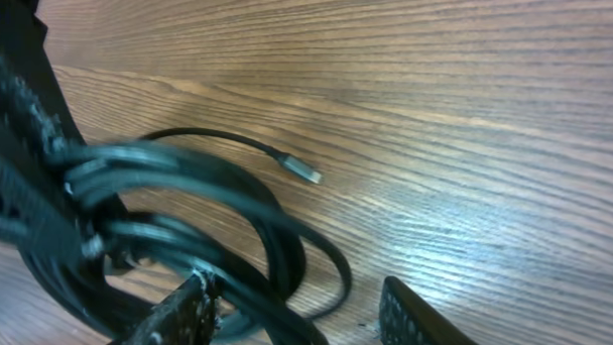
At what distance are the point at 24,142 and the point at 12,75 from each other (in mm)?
20

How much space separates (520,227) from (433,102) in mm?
95

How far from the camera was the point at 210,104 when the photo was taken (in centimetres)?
30.4

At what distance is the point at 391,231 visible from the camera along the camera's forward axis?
20.4 centimetres

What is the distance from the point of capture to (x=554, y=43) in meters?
0.207

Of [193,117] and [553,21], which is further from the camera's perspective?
[193,117]

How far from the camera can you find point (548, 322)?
0.531 feet

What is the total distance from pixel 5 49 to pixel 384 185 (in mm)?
190

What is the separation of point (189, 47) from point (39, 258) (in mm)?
298

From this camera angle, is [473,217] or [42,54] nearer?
[42,54]

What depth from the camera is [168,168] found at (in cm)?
8.9

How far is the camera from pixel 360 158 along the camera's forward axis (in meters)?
0.229

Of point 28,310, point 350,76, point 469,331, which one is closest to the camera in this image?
point 469,331

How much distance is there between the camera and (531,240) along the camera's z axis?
0.176 meters

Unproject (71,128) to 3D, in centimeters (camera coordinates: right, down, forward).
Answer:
(-7.2, -1.3, 9.8)

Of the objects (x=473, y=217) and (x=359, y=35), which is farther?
(x=359, y=35)

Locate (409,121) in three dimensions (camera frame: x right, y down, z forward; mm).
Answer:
(71, -35, 225)

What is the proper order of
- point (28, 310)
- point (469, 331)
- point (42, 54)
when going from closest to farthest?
point (42, 54) → point (469, 331) → point (28, 310)

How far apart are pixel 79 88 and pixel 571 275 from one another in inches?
19.93

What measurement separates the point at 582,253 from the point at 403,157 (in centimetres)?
10.4

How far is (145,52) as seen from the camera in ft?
1.224

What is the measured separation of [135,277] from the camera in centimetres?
26.7

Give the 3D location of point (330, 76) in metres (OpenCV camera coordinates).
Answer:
(0.019, -0.077, 0.263)
